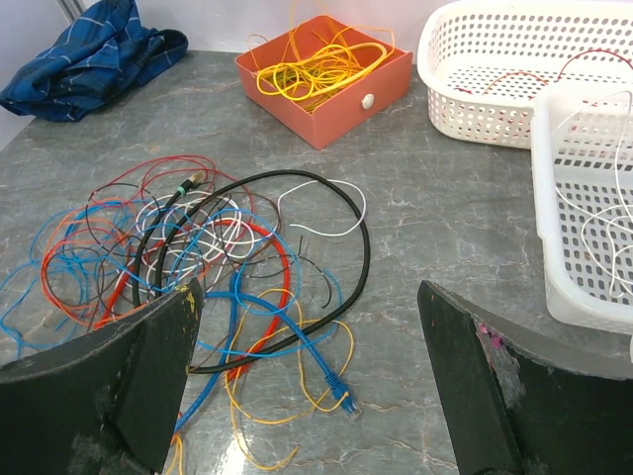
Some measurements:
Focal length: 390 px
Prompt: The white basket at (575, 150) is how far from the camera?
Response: around 436 millimetres

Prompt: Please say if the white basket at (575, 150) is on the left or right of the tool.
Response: right

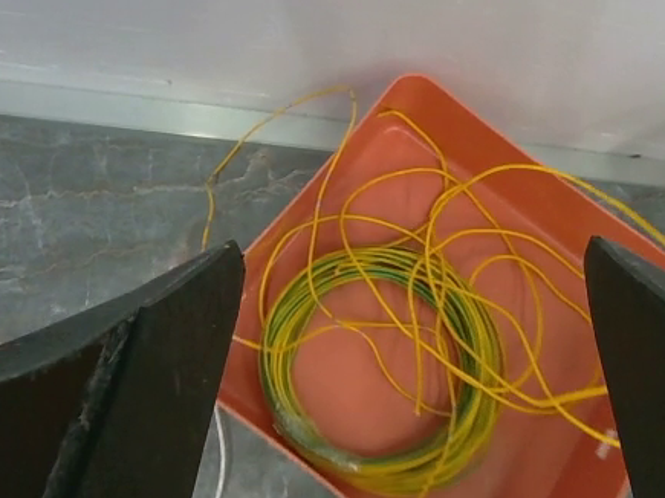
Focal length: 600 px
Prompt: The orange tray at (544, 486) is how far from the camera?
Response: around 306 millimetres

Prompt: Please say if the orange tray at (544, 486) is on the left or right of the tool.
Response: right

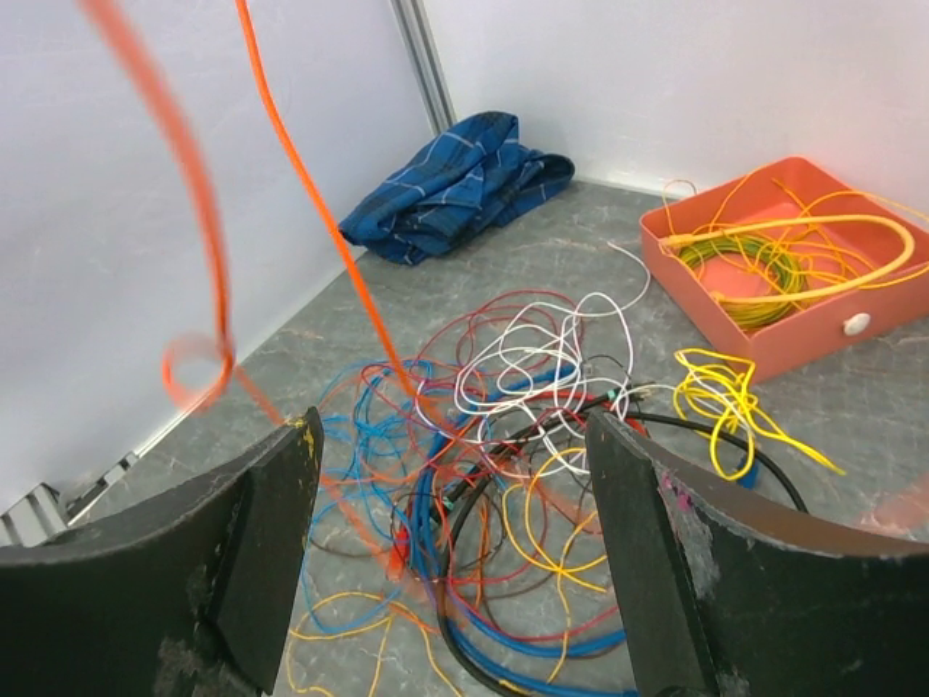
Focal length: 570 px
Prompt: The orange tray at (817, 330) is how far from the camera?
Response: around 457 millimetres

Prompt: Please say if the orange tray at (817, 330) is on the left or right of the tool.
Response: right

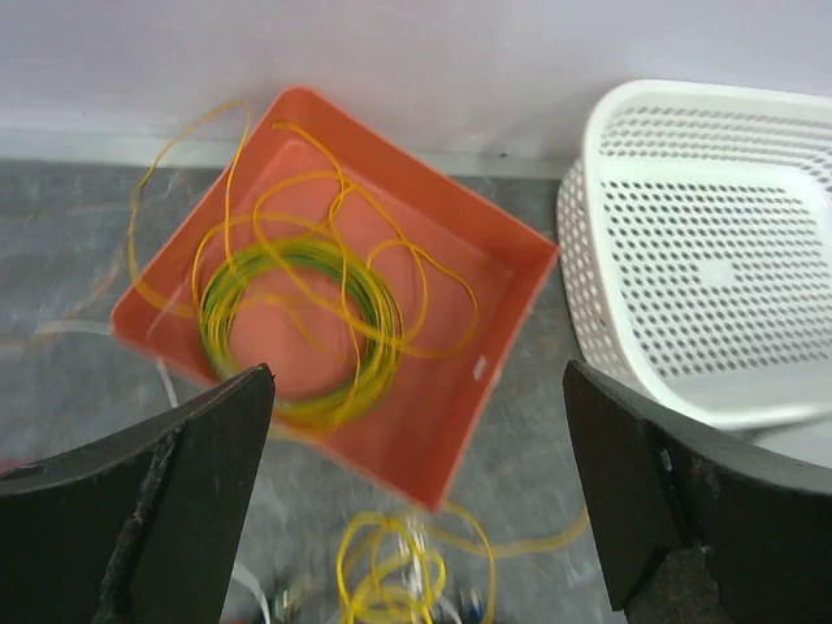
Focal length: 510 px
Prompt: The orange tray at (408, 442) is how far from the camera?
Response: around 337 millimetres

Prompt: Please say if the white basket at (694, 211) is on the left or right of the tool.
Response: right

